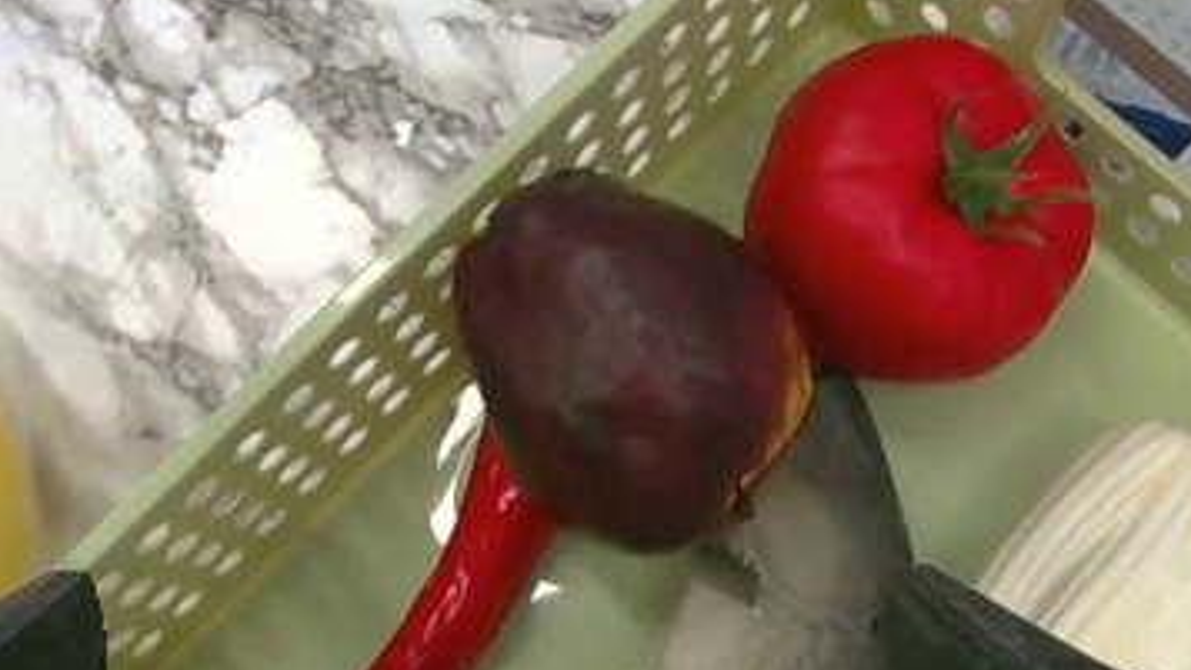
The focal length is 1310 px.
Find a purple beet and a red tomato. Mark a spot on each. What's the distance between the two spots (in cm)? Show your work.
Purple beet: pixel (632, 361), depth ≈ 26.3 cm
Red tomato: pixel (922, 215), depth ≈ 28.7 cm
Gap across the image ≈ 7.4 cm
Depth gap = 28.7 - 26.3 = 2.4 cm
Total distance = √(gap across the image² + depth gap²) = √(7.4² + 2.4²) = 7.8 cm
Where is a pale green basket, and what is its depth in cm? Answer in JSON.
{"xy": [315, 455], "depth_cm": 32.4}
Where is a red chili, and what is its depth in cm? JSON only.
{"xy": [435, 635], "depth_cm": 32.4}
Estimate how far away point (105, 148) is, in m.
0.388
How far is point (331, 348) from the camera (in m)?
0.288
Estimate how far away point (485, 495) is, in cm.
32.7
